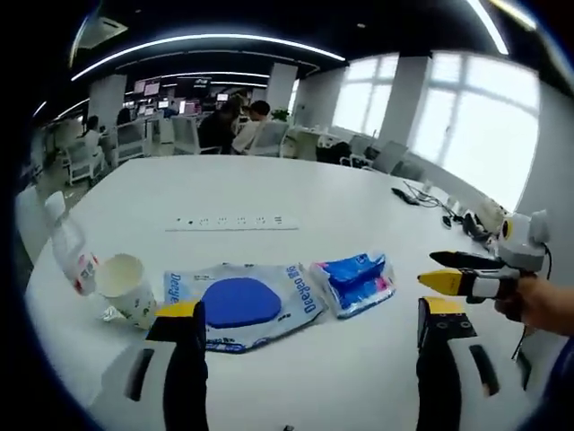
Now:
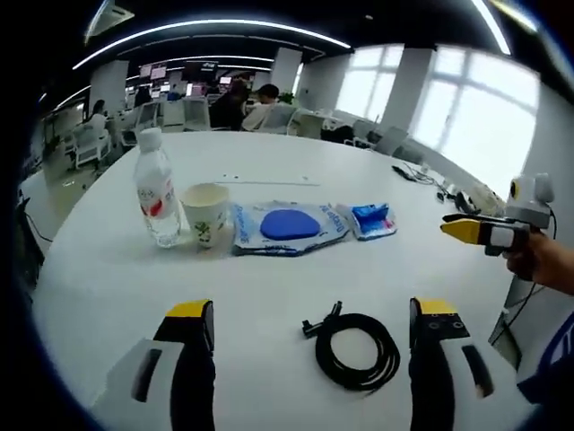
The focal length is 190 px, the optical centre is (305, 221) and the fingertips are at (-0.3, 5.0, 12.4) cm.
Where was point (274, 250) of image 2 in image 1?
[212, 346]
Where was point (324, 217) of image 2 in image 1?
[289, 289]
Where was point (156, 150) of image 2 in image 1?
[63, 223]
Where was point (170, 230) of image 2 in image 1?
[102, 305]
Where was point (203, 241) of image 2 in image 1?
[133, 324]
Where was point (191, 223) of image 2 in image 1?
[113, 305]
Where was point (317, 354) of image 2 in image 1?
out of view
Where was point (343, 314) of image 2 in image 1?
out of view
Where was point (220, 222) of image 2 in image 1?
[141, 308]
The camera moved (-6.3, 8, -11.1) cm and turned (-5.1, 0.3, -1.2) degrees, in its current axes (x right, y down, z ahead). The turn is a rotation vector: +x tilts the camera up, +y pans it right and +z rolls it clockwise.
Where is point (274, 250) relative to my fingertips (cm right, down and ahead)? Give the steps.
In image 1: (212, 346)
Lens distortion: too large to triangulate
Estimated depth ~ 28.6 cm
Right of the camera = (x - centre x) * depth / focal length = (274 - 305) * 28.6 / 190 = -4.7 cm
Down from the camera = (y - centre y) * depth / focal length = (250 - 221) * 28.6 / 190 = 4.4 cm
Offset = (right, down, depth) - fingertips = (-4.7, 4.4, 28.6) - (-0.3, 5.0, 12.4) = (-4.4, -0.6, 16.2) cm
Between the fingers? no
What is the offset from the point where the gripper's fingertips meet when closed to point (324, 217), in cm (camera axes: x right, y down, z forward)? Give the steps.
In image 1: (289, 289)
Lens distortion: small
Without the rotation = (289, 289) rotated by (5.1, -0.3, 1.2) degrees = (287, 270)
Shift in y = 270 - 217 = 53 px
Pixels from centre = 270 - 221 = 49 px
Depth = (focal length * move down - pixels from centre * move ahead) / shift = (190 * 8 - 49 * (-11.1)) / 53 = (1520 - (-543.9)) / 53 = 2063.9 / 53 = 38.9 cm
Right of the camera = (x - centre x) * depth / focal length = (324 - 305) * 38.9 / 190 = 3.9 cm
Down from the camera = (y - centre y) * depth / focal length = (217 - 221) * 38.9 / 190 = -0.8 cm
Offset = (right, down, depth) - fingertips = (3.9, -0.8, 38.9) - (-0.3, 5.0, 12.4) = (4.2, -5.8, 26.5) cm
Between the fingers? no
